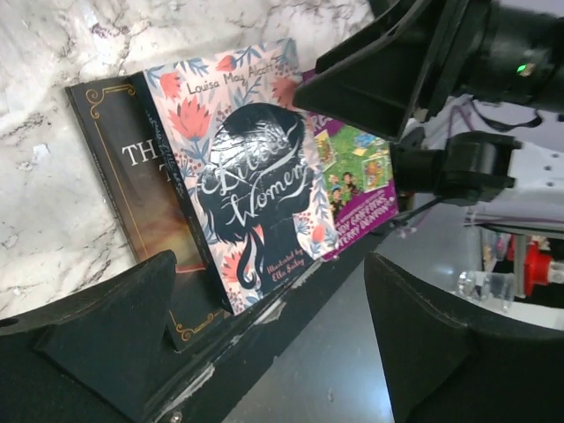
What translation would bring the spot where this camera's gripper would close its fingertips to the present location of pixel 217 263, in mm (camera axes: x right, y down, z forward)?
(-46, 18, 121)

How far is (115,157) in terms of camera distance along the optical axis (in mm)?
229

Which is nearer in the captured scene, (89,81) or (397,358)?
(397,358)

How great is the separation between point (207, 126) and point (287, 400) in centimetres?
32.1

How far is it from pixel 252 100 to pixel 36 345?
234mm

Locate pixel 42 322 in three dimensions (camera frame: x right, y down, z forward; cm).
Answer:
(-5.2, 2.3, 7.3)

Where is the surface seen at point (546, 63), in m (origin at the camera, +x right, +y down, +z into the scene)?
(0.162, -0.095, 0.212)

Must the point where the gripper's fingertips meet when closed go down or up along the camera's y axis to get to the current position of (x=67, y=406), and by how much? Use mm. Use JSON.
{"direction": "down", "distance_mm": 23}

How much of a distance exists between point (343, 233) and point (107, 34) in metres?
0.287

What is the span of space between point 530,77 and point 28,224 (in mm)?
325

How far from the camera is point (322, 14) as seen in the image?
0.369 m

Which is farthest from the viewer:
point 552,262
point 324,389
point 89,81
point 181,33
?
point 552,262

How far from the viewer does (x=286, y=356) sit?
0.387 meters

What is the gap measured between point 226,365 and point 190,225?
0.147 metres

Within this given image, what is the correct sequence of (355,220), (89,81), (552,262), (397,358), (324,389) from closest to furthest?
1. (397,358)
2. (89,81)
3. (355,220)
4. (324,389)
5. (552,262)

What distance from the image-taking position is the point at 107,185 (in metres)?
0.229

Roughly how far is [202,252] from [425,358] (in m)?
0.218

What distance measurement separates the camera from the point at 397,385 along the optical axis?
0.106 m

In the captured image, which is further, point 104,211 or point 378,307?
point 104,211

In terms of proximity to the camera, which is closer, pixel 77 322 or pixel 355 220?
pixel 77 322

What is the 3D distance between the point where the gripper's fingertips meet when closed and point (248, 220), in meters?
0.138

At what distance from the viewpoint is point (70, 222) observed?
0.222m

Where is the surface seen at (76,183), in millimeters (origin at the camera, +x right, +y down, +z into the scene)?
(-135, -21, 221)

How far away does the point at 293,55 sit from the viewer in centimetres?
28.4

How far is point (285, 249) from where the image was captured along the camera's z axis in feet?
1.031

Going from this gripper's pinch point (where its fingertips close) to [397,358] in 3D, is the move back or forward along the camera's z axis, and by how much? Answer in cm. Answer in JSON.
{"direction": "back", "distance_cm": 4.4}

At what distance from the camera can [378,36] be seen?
0.281 meters
